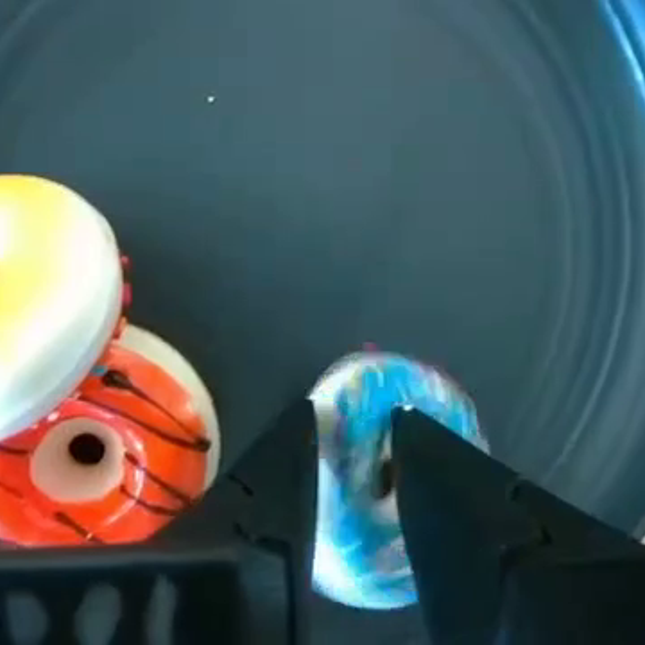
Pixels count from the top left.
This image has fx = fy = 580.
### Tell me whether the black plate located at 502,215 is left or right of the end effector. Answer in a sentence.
The black plate located at 502,215 is positioned to the gripper's right.

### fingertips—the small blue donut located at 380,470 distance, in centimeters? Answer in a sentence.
From the fingertips, the distance to the small blue donut located at 380,470 comes to 0.8 centimeters.

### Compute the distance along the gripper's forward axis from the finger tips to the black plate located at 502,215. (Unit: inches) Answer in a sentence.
Along the tool axis, the black plate located at 502,215 sits beyond the tool tip by 2.9 inches.

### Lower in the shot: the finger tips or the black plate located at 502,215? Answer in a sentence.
The finger tips are lower in the shot.

